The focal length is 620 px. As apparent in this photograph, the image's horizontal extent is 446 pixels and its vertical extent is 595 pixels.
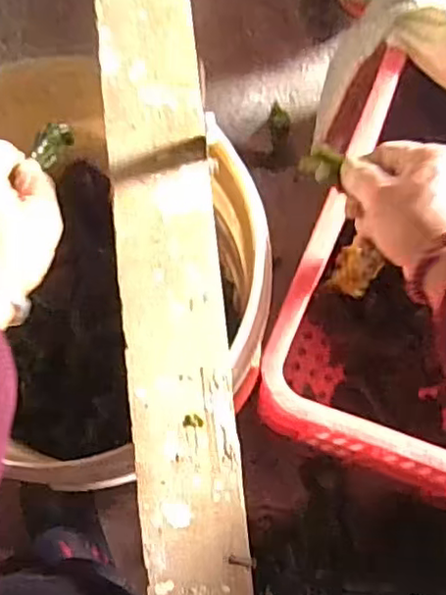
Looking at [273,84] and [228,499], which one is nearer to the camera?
[228,499]

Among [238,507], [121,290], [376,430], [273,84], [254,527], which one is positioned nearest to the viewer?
[238,507]

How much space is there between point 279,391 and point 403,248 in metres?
0.146

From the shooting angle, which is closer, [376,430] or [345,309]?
[376,430]

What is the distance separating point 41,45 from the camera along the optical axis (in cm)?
97.6

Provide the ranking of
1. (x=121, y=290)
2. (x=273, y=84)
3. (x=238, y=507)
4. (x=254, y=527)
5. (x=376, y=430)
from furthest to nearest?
(x=273, y=84) > (x=254, y=527) > (x=376, y=430) > (x=121, y=290) > (x=238, y=507)

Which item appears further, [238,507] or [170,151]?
[170,151]

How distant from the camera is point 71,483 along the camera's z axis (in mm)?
425

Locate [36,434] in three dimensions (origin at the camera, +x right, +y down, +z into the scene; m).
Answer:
(-0.181, 0.134, 0.576)

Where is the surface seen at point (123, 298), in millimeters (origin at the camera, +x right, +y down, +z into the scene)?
(-63, 4, 391)

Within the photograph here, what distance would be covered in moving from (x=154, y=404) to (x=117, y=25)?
0.252 meters

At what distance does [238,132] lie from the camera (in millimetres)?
919

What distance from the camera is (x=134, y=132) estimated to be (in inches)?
16.78

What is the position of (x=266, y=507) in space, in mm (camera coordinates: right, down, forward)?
(54, 261, 740)

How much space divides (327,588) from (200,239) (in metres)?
0.493

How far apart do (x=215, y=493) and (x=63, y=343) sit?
271mm

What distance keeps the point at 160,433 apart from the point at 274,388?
0.156 m

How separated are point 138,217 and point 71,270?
0.589 ft

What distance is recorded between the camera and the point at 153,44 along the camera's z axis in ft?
1.456

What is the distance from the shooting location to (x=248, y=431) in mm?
766

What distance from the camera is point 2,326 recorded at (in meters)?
0.353

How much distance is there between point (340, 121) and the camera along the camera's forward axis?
647mm

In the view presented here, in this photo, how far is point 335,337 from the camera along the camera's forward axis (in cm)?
79.5
